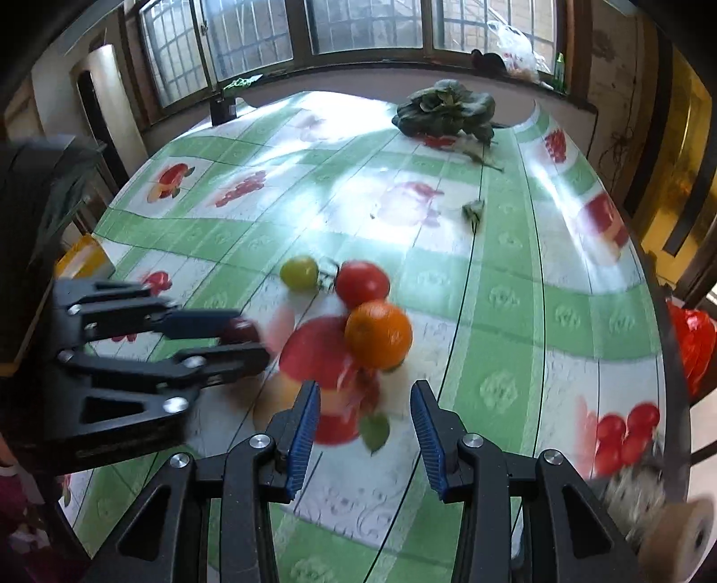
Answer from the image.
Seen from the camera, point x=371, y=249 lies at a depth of 21.2 cm.
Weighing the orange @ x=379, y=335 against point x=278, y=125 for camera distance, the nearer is the orange @ x=379, y=335.
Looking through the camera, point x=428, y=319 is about 16.9 cm away.
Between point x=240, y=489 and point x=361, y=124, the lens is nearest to point x=240, y=489.
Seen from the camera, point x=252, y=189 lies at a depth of 30.1 cm.
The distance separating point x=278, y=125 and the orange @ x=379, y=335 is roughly 47.3 cm.
